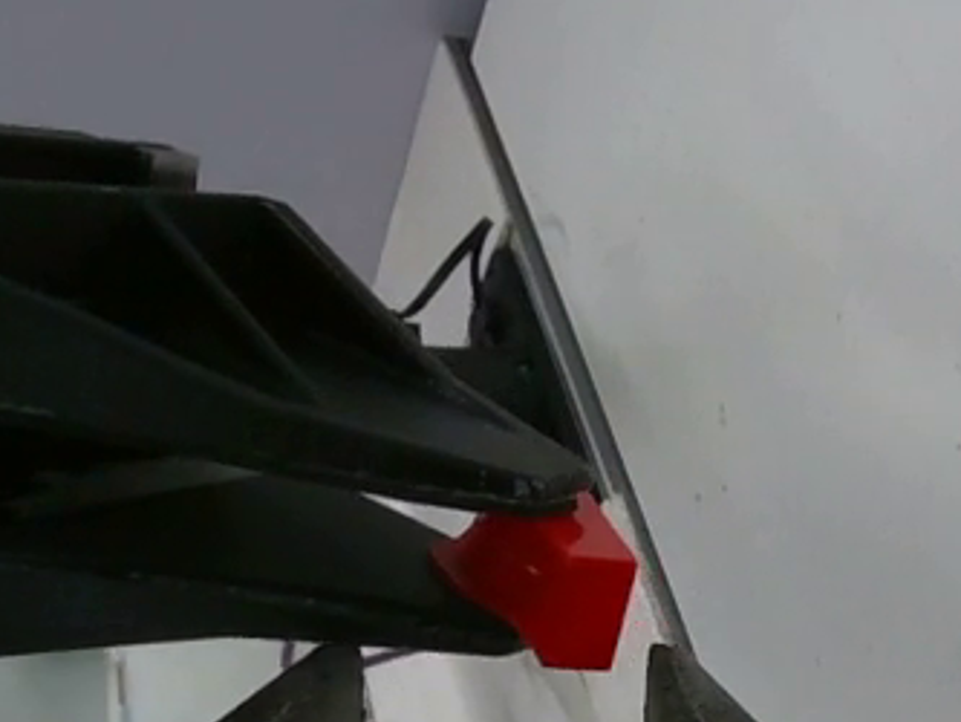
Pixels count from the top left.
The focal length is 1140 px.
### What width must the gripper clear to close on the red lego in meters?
0.02

